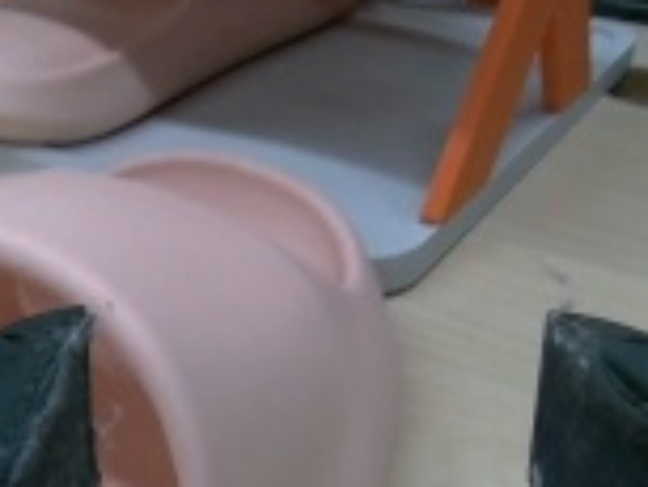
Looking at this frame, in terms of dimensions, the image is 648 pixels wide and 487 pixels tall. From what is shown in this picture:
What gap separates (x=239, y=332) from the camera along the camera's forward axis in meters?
0.147

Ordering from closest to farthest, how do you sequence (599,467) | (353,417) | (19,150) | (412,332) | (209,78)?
1. (599,467)
2. (353,417)
3. (412,332)
4. (19,150)
5. (209,78)

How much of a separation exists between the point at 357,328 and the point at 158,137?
170mm

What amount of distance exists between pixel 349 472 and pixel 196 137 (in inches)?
7.59

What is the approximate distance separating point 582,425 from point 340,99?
0.968 ft

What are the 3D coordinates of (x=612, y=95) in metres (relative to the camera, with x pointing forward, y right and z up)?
(0.413, 0.122, 0.062)

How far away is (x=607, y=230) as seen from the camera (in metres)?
0.311

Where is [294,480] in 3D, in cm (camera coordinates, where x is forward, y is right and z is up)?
(14.9, -0.5, -3.9)

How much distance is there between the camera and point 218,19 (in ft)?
1.258

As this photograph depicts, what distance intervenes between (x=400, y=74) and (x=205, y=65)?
84 mm

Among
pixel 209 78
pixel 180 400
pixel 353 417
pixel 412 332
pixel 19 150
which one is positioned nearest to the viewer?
pixel 180 400

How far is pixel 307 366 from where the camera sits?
0.162 meters

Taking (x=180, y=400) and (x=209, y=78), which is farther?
(x=209, y=78)

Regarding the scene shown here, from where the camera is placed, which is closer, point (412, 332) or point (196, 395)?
point (196, 395)

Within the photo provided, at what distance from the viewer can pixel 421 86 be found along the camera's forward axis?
1.286ft

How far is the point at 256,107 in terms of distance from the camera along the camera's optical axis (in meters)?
0.366

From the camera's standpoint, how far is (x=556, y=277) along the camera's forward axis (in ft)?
0.940

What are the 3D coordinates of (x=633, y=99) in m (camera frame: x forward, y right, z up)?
(0.410, 0.129, 0.060)

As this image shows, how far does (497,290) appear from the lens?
27.9cm

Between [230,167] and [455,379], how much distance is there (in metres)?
0.082

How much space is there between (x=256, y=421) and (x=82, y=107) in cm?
21.6

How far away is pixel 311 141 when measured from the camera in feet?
1.110

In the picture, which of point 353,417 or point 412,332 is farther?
point 412,332
